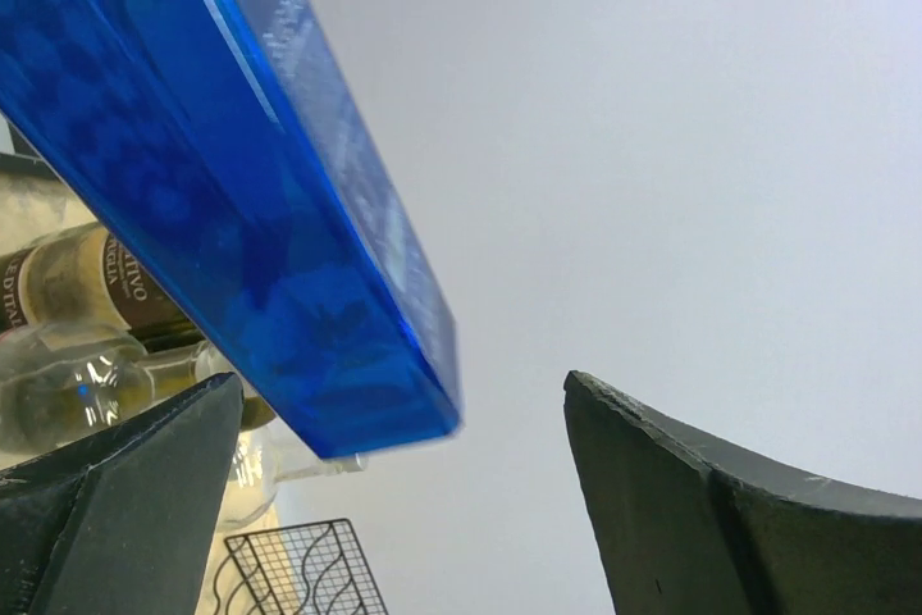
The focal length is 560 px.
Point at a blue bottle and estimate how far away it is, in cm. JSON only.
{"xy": [174, 99], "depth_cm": 11.1}
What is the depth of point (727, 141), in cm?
62.4
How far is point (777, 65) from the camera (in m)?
0.60
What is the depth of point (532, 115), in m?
0.67
